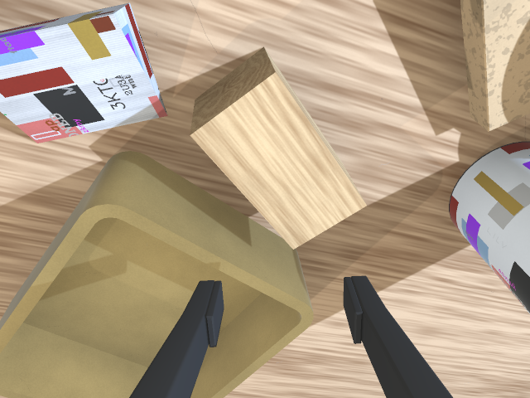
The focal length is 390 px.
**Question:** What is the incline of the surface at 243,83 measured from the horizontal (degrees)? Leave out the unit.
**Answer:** 90

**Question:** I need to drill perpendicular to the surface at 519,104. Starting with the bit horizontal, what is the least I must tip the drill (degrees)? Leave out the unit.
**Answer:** 82

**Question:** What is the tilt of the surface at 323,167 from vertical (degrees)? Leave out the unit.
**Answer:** 90

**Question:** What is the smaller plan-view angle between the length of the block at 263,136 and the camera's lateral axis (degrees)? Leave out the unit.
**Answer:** 55

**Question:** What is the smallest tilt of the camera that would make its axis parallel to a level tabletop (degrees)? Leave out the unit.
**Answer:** 57

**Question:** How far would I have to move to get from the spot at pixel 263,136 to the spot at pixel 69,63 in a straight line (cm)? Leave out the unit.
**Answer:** 8.0

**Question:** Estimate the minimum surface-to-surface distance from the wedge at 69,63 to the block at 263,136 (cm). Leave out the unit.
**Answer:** 1.5

